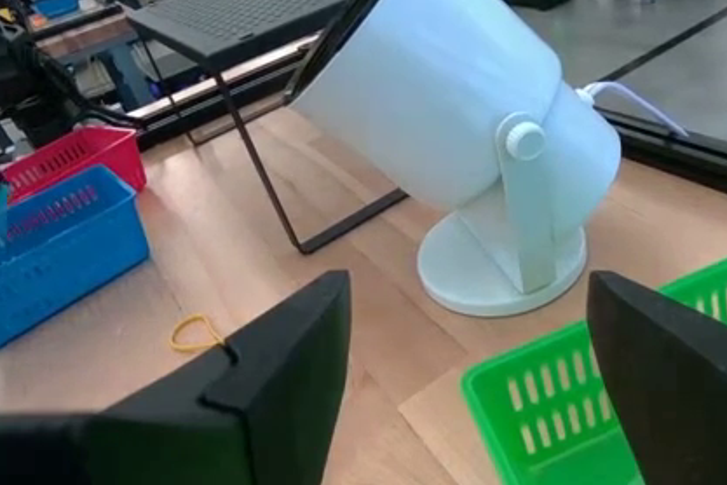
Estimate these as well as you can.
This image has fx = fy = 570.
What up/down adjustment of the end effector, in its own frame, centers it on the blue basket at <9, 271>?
down 124 mm
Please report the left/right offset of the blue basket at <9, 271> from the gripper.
left 294 mm
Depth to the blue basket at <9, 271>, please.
around 383 mm
